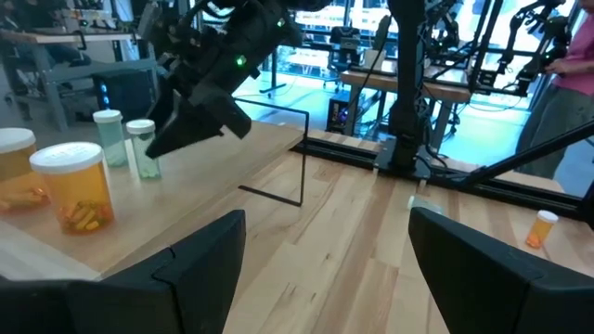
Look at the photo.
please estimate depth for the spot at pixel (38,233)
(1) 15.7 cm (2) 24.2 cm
(2) 24.2 cm
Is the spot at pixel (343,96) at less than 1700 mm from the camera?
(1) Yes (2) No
(2) No
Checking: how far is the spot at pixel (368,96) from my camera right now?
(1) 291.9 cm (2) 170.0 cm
(1) 291.9 cm
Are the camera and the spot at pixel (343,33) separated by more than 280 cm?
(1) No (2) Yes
(2) Yes
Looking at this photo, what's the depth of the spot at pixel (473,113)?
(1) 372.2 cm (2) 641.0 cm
(1) 372.2 cm
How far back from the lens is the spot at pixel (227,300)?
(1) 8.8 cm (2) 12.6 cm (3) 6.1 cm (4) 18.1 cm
(1) 8.8 cm
